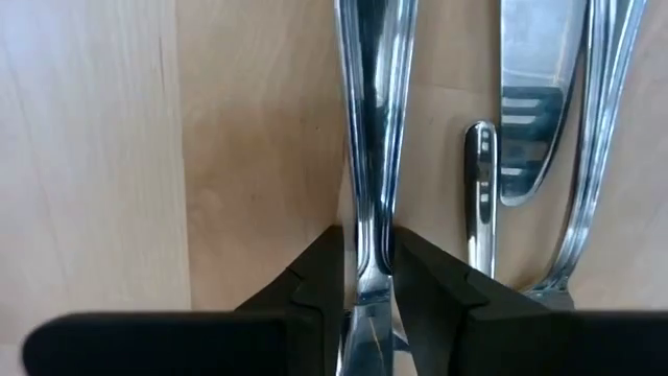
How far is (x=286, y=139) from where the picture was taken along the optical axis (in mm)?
91

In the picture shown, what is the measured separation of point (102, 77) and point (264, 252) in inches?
2.52

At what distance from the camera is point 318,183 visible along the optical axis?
96mm

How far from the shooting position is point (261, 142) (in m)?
0.091

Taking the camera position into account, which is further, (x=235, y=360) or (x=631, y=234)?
(x=631, y=234)

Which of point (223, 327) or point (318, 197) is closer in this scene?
point (223, 327)

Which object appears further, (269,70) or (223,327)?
(269,70)

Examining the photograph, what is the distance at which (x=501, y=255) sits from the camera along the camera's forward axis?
0.102 metres

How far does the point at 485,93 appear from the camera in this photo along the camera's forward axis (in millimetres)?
83

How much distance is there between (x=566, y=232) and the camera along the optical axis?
0.317 feet

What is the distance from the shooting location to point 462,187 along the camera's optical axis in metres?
0.094

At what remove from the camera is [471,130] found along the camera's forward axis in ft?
0.284

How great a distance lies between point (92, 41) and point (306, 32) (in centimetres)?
5.2

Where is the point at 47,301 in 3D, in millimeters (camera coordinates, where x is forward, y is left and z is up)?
(119, 100, -40)

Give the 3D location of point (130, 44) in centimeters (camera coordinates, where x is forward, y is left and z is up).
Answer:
(8.2, 4.8, 3.5)

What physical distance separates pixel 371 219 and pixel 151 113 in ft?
0.212

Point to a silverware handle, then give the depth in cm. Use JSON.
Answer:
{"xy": [367, 157], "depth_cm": 8.8}

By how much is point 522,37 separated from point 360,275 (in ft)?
0.241
